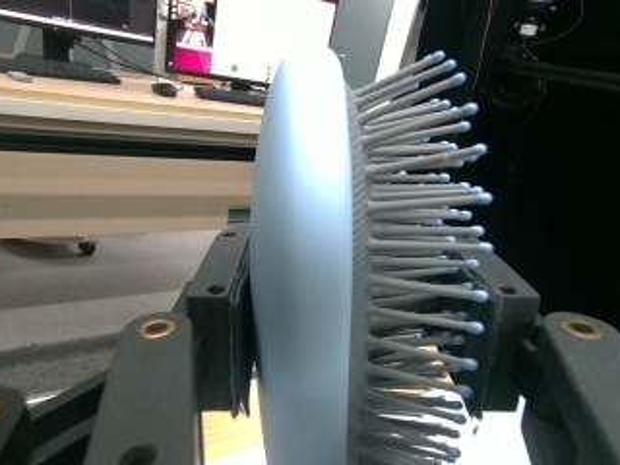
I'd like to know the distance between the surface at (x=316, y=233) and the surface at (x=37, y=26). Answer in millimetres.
1617 millimetres.
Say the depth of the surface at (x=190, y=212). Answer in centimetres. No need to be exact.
140 centimetres.
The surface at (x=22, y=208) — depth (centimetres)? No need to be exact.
115 centimetres.
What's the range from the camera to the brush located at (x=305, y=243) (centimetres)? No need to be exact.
7 centimetres.
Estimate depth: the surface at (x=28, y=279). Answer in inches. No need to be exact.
59 inches.
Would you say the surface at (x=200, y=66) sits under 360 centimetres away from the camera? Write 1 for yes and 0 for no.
1
